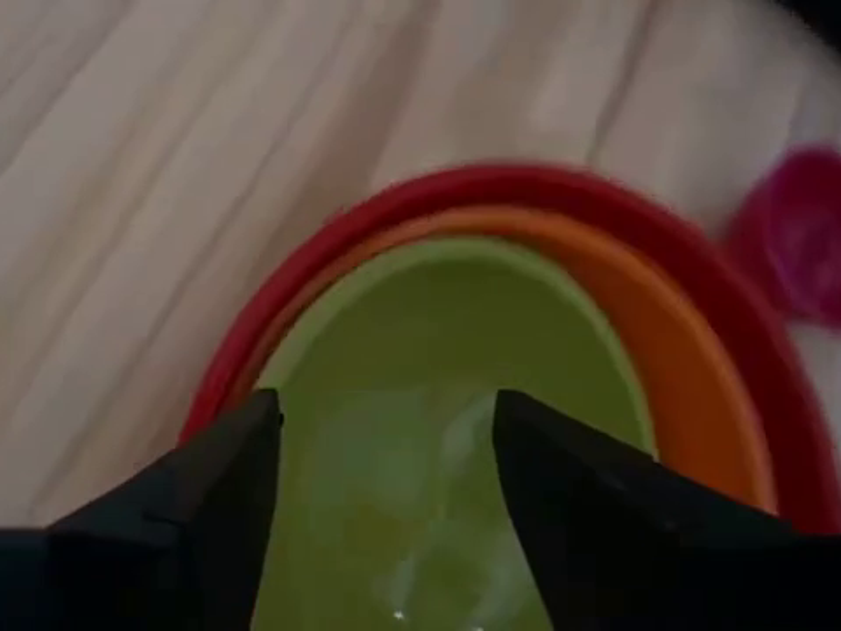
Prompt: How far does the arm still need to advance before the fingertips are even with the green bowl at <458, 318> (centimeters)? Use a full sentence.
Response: The fingertips would draw level with the green bowl at <458, 318> after a forward move of 12.3 centimeters.

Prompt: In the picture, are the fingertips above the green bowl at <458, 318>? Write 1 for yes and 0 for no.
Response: 0.

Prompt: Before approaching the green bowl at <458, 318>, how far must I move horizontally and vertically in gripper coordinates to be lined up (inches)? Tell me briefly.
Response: Shift 1.4 inches to the right and 0.9 inches down.

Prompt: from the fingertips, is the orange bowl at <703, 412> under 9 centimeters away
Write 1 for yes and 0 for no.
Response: 0

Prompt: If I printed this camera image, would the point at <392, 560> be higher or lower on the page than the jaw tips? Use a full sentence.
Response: In the camera image, the point at <392, 560> appears lower than the jaw tips.

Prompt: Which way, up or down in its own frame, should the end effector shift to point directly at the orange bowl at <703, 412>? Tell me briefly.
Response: The gripper should go down.

